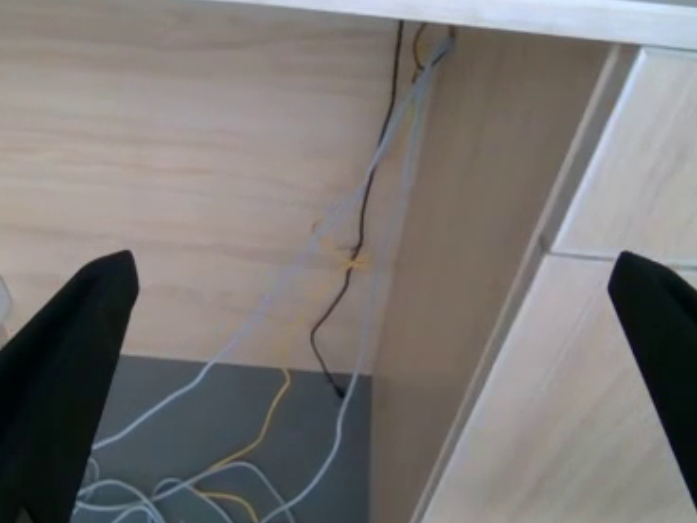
What's the distance from my viewpoint to point (288, 512) (centimeters)? Leave out the unit. -> 111.9
For point (339, 152) and point (285, 351), which is farther from the camera? -> point (285, 351)
distance camera point (203, 262)
I need it in centimeters. Leave out the unit. -> 113.6
Work out how far point (635, 463) is from the camera's viewpoint. I need it in centimeters. Leave out the unit. -> 53.5
What depth does the camera see point (603, 186) at (centimeters)? Leave out the unit. -> 35.7
Quick check: how far is point (203, 262) from point (285, 351) (centimeters)? Leave out the unit. -> 27.5
